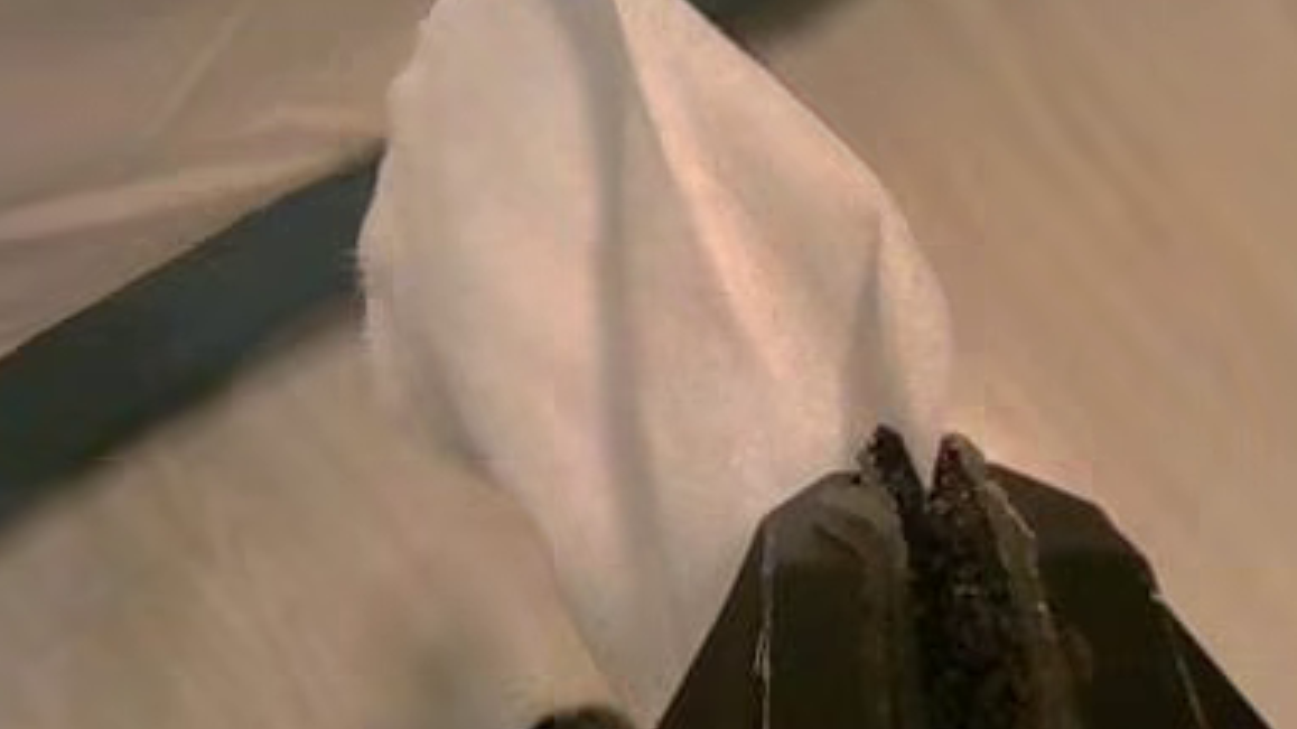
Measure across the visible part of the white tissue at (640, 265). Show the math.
Actual span ≈ 4.8 cm
Edges: (455, 449), (801, 106)
Span in pixels = √((801 − 455)² + (449 − 106)²) = 487 px
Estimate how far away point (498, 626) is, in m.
0.669
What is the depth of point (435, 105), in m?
0.137
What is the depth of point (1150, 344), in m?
0.729
